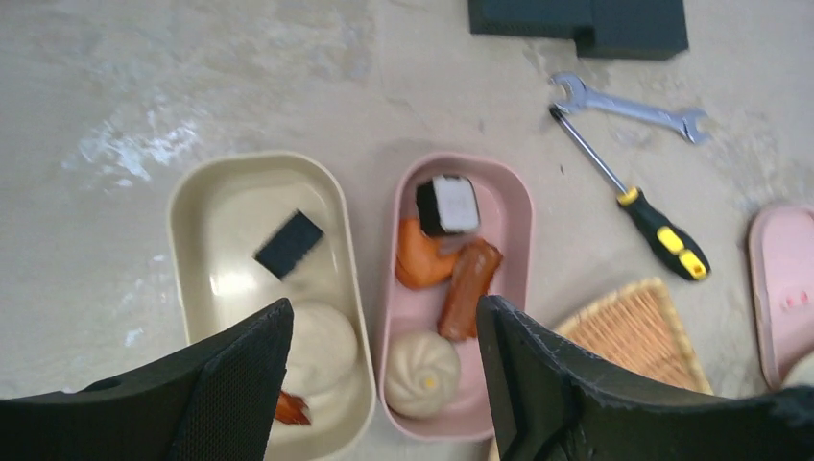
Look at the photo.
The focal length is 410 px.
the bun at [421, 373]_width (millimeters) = 50
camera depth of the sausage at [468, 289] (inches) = 11.6
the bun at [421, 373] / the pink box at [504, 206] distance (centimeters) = 13.9
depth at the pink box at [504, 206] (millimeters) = 319
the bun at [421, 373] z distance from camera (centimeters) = 26.6
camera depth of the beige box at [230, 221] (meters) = 0.278
